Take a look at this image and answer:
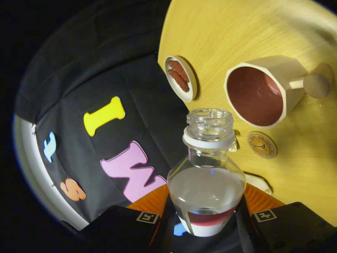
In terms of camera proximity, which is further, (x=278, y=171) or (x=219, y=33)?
(x=278, y=171)

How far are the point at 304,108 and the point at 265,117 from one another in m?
0.09

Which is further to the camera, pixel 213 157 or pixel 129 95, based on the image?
pixel 129 95

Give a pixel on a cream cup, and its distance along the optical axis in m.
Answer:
[263, 88], 0.156 m

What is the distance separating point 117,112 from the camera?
0.77 meters

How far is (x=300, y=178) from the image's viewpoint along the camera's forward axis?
0.17 meters

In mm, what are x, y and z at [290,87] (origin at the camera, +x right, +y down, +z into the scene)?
(105, -43, 75)

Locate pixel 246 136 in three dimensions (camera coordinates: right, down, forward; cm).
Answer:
(21.6, 3.1, 32.0)

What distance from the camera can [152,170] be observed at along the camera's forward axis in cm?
68.4

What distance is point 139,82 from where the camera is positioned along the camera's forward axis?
81.2 centimetres

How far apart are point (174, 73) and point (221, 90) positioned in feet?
0.86

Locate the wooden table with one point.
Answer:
[328, 167]

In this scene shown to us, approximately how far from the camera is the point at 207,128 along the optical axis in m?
0.07

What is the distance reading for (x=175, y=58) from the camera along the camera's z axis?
0.40 metres

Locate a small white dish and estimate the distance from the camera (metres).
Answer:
[181,78], 0.477 metres

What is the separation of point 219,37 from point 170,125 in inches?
22.56

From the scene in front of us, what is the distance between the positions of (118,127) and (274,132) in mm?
747

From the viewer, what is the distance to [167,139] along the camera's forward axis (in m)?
0.72

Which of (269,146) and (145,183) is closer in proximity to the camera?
(269,146)

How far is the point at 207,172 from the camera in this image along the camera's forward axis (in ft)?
0.27

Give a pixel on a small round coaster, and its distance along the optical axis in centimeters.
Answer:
(262, 144), 26.1 centimeters

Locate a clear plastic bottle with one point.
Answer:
[207, 167]
